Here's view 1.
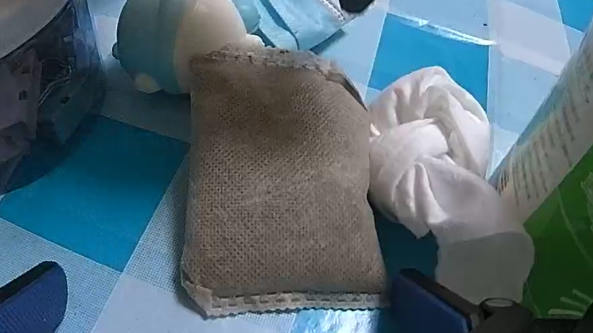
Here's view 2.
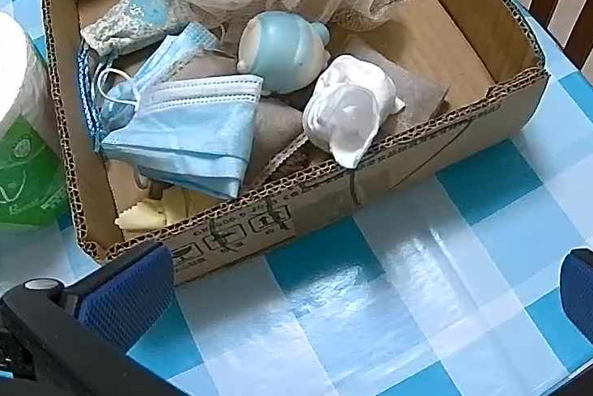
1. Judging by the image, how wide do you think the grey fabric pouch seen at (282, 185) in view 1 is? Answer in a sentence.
The physical width of the grey fabric pouch seen at (282, 185) in view 1 comes out to 56 millimeters.
